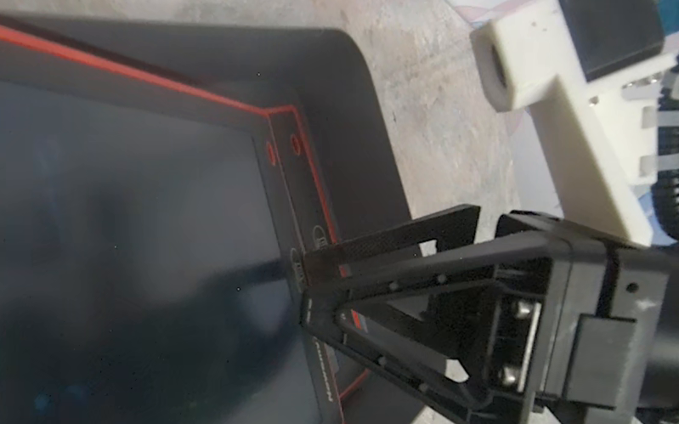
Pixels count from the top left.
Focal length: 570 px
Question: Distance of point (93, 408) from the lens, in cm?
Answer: ~11 cm

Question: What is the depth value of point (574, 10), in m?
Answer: ~0.23 m

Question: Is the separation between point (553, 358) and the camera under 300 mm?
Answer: Yes

